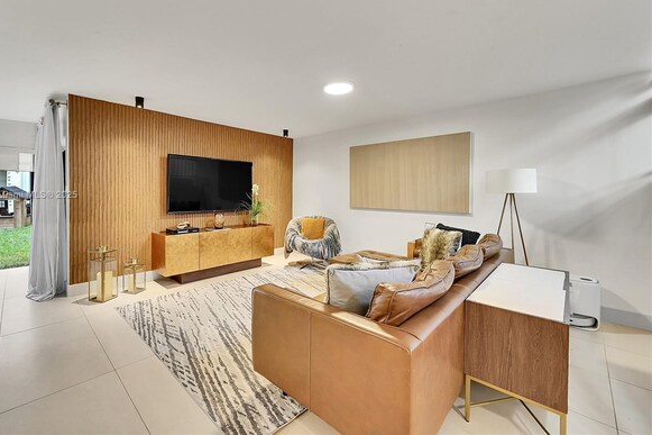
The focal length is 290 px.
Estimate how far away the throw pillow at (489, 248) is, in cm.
255.1
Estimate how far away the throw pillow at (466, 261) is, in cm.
195.4
